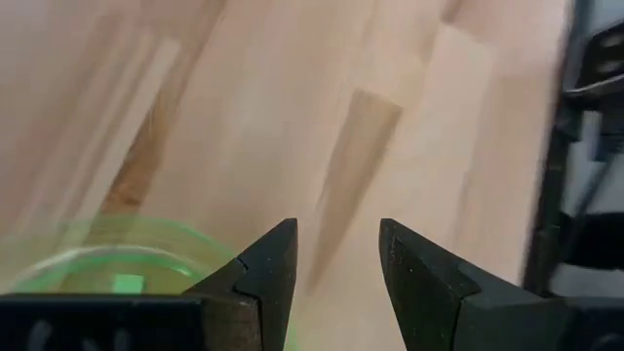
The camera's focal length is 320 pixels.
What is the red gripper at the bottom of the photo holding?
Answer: The gripper is black, and holds nothing.
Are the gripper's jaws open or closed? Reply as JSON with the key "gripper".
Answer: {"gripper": "open"}
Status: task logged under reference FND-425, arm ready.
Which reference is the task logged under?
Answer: The task is logged under reference FND-425.
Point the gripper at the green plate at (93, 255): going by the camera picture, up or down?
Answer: Down.
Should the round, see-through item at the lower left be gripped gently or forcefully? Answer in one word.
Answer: Gently
